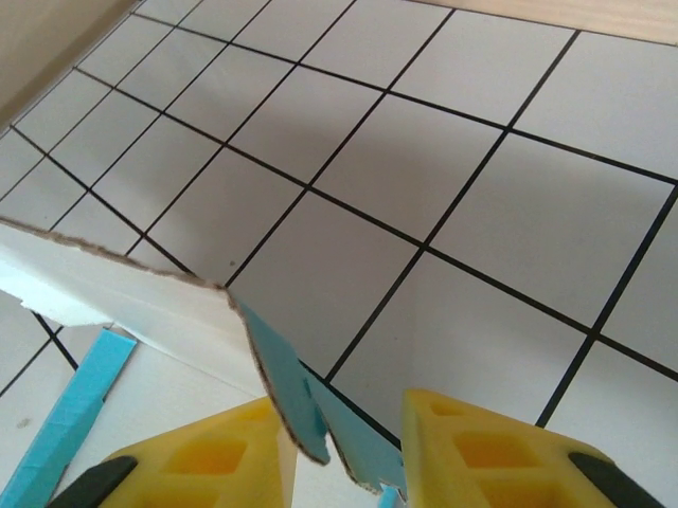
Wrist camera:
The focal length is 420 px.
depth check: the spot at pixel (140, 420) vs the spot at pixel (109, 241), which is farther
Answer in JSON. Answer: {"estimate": "spot at pixel (109, 241)"}
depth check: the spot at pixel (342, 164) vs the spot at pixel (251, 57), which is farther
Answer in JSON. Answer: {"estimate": "spot at pixel (251, 57)"}
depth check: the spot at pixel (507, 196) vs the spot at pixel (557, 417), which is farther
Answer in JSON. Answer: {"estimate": "spot at pixel (507, 196)"}
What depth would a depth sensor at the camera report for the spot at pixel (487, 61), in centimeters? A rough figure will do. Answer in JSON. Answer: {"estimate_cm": 31}
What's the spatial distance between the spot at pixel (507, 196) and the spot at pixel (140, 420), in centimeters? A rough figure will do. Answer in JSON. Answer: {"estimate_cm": 27}
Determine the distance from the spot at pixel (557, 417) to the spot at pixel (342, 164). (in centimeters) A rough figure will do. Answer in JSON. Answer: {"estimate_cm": 21}
